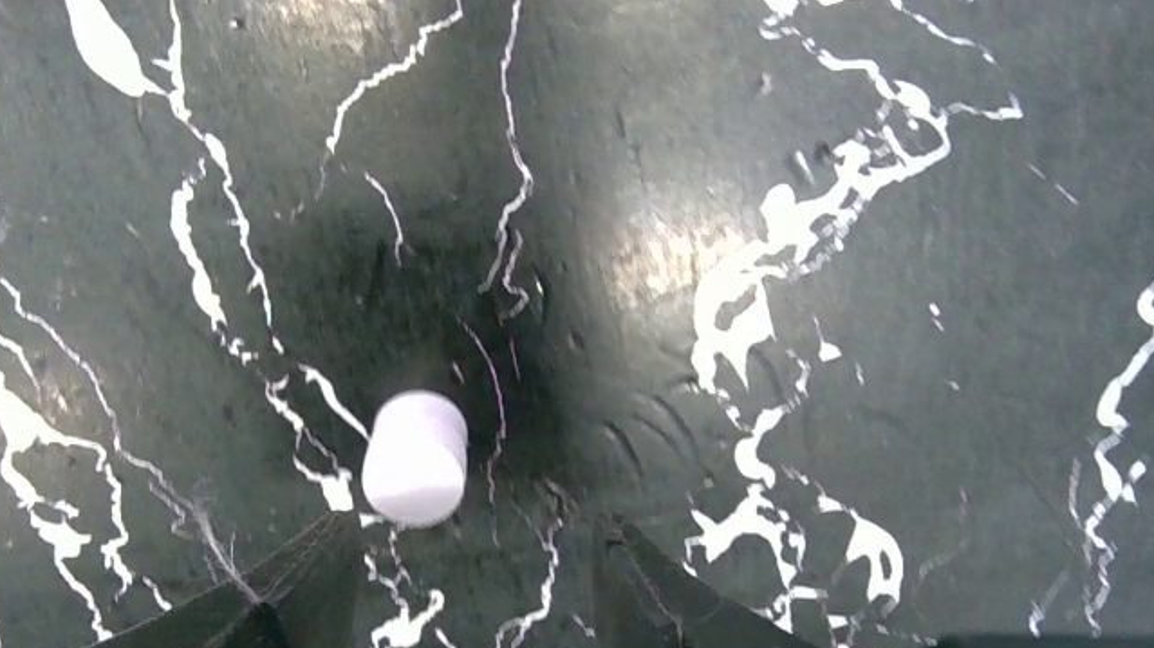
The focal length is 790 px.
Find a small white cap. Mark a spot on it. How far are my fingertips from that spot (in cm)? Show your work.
Where the fingertips would meet: pixel (470, 530), depth ≈ 14.9 cm
Small white cap: pixel (416, 459), depth ≈ 15.0 cm
Ahead = object depth − fingertip depth = 15.0 − 14.9 = 0.1 cm
Right of the fingertips ≈ -1.0 cm
Down from the fingertips ≈ -1.3 cm
Distance = √(ahead² + right² + down²) = √(0.1² + (-1.0)² + (-1.3)²) = 1.6 cm
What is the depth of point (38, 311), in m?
0.152
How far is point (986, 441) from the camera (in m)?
0.175
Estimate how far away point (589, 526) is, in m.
0.182
